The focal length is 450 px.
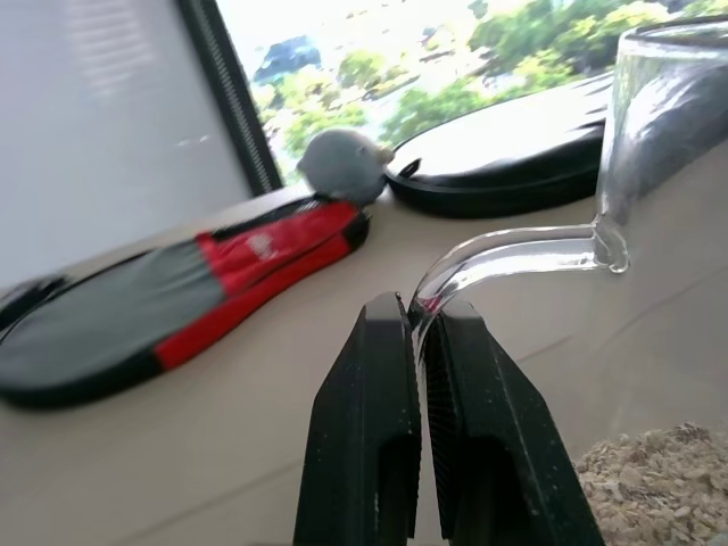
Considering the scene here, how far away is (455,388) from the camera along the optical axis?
0.067 m

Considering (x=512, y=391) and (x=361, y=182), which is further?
(x=361, y=182)

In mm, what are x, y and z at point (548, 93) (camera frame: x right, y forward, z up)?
(177, 447, 176)

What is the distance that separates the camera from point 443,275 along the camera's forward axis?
3.51 inches

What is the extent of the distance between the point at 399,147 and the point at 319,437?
36.9 centimetres

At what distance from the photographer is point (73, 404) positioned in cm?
24.2

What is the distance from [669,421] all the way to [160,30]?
921mm

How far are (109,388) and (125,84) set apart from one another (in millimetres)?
714

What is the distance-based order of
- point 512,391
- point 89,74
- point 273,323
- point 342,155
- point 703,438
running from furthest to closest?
point 89,74
point 342,155
point 273,323
point 703,438
point 512,391

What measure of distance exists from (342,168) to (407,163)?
0.054 metres

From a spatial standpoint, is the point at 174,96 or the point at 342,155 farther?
the point at 174,96

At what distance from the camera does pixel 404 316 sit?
8.2 cm

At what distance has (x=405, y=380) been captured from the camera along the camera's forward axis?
0.220ft

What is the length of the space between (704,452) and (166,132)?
2.944 ft

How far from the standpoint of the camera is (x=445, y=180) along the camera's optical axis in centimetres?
33.4

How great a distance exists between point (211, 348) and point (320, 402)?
21.2cm

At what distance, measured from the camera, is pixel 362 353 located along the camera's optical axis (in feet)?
0.237

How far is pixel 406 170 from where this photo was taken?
1.203 ft

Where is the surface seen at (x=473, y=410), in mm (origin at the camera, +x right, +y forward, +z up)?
(14, 63, -20)

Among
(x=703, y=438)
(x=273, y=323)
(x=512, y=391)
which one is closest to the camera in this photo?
(x=512, y=391)

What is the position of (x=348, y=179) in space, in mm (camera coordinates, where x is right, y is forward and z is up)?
(-19, 381, 77)

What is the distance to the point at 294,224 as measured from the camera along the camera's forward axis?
34.0cm

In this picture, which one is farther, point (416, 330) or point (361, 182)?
point (361, 182)
